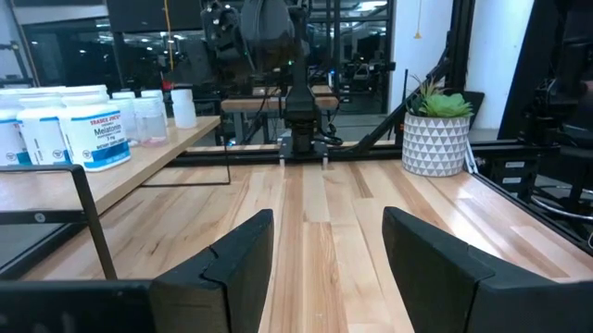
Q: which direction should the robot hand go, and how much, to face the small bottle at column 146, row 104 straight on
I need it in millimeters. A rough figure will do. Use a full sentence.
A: Aiming the tool tip at the small bottle at column 146, row 104 without moving forward requires 207 mm to the left and 3 mm up.
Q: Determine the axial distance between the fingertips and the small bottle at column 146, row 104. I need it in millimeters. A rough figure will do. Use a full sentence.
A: Along the tool axis, the small bottle at column 146, row 104 sits beyond the tool tip by 291 mm.
